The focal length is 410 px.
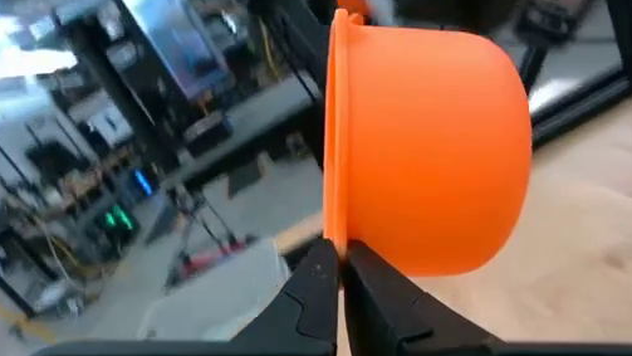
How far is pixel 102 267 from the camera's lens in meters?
4.19

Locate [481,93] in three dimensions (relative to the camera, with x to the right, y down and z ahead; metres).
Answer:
(0.045, -0.023, 0.113)

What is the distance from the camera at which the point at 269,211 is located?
3.13 meters

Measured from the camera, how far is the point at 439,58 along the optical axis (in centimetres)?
11.7

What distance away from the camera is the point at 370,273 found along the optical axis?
0.275 ft

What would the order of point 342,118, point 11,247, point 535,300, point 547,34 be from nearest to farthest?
1. point 342,118
2. point 547,34
3. point 535,300
4. point 11,247

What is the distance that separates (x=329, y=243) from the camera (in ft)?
0.34

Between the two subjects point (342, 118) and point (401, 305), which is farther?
point (342, 118)

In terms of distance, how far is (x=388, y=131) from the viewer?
0.11m

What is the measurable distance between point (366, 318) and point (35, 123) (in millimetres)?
4837

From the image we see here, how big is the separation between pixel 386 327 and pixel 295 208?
9.514 feet

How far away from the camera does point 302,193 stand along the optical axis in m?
3.17

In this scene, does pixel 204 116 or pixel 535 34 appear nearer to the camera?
pixel 535 34

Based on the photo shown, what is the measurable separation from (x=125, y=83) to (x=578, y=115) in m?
0.85

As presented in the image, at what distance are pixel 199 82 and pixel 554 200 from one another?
76.8 centimetres

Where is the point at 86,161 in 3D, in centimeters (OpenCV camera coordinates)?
(-242.9, -17.3, 419.9)

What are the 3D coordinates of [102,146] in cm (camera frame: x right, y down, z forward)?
(-224.9, -33.1, 420.1)

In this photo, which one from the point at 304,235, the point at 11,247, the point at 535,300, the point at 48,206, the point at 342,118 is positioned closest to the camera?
the point at 342,118

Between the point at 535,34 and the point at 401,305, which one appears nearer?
the point at 401,305

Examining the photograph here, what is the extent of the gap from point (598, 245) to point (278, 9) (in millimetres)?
427

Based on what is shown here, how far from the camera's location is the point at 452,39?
0.12 metres

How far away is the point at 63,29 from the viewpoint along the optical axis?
0.84m

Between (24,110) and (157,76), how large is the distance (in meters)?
3.99
